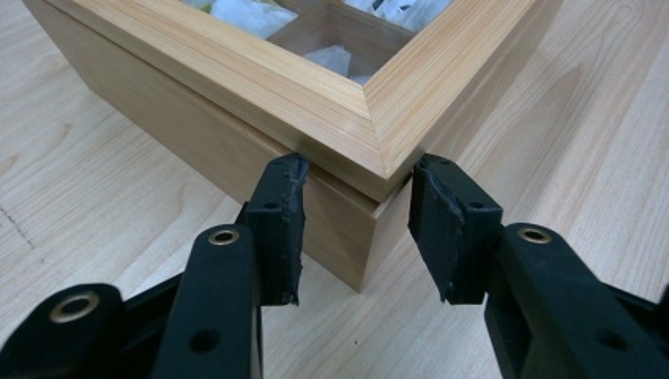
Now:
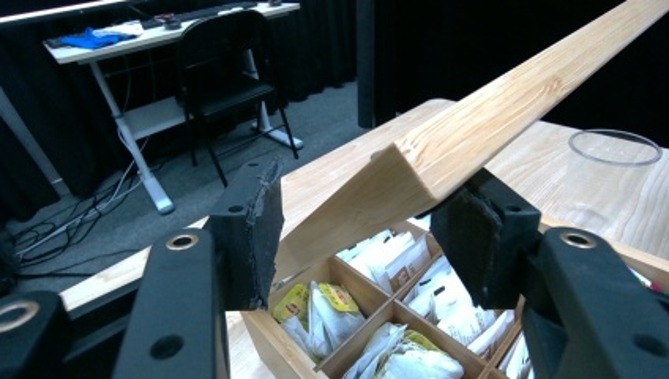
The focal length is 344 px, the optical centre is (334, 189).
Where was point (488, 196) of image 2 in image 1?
on the gripper
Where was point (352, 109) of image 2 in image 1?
out of view
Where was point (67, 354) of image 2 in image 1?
on the gripper
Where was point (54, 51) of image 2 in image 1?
out of view
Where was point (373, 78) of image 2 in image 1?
out of view
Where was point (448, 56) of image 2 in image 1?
out of view
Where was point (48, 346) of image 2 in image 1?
on the gripper
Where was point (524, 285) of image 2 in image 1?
on the gripper
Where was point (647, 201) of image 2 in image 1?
out of view
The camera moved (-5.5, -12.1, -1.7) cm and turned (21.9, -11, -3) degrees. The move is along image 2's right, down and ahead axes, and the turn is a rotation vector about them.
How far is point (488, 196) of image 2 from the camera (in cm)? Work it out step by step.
Match in image 1: it moves with the camera, so can't triangulate
Depth ≈ 8.3 cm
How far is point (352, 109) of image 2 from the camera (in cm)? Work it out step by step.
Match in image 1: out of view, so can't triangulate
Depth ≈ 240.3 cm
